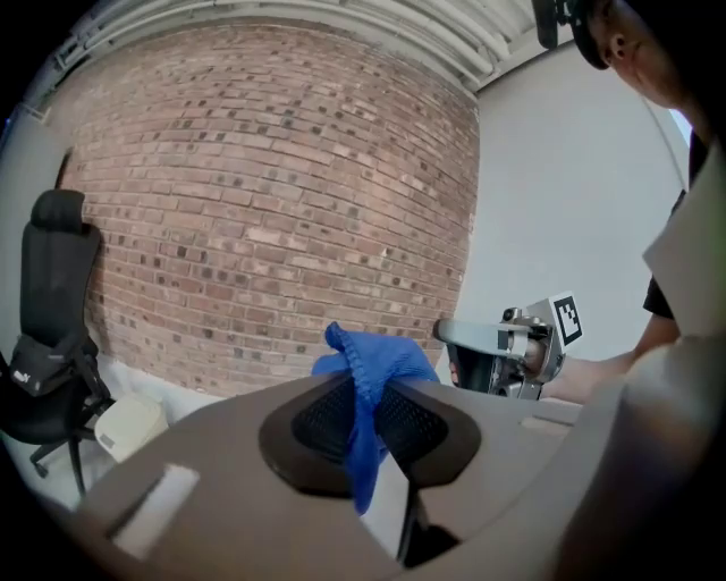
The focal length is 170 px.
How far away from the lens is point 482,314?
78.8cm

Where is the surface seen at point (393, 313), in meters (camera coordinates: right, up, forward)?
(0.151, -0.123, 0.787)

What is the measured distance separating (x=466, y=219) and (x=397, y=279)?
57.1cm

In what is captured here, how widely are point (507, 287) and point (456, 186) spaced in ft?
1.975

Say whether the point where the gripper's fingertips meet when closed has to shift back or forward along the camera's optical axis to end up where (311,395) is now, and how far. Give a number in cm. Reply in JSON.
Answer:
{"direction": "back", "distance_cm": 3.9}

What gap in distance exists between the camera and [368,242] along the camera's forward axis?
0.692m

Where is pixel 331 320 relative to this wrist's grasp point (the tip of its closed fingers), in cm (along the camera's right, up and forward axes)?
(-12.8, -8.4, 58.7)

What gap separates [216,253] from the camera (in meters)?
0.512

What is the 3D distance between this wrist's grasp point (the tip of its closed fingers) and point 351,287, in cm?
59.5

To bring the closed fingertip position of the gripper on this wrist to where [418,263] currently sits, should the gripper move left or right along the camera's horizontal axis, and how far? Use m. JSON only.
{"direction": "right", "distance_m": 0.264}

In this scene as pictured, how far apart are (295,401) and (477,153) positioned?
1.428 metres

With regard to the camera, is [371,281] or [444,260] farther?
[444,260]

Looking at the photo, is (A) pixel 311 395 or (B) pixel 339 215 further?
(B) pixel 339 215

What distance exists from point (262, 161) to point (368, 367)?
0.757 meters

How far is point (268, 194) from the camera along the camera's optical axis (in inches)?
21.17

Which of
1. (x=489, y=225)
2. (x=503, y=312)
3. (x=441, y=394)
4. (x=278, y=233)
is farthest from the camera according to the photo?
(x=489, y=225)

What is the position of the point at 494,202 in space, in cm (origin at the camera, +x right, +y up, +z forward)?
(76.2, 48.7, 77.6)

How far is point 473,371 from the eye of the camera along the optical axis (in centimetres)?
18.1

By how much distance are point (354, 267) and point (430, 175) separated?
0.609 metres

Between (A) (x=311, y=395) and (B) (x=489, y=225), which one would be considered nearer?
(A) (x=311, y=395)

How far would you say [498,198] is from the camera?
75.1 cm

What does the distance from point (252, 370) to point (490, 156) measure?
69.15 inches

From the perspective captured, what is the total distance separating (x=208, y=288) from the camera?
1.704 ft

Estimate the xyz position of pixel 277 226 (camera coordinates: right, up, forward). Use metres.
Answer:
(-0.304, 0.223, 0.570)

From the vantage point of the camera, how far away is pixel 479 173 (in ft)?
2.761

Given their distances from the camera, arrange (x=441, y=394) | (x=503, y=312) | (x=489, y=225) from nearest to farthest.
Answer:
(x=441, y=394), (x=503, y=312), (x=489, y=225)

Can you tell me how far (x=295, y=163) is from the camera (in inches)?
21.46
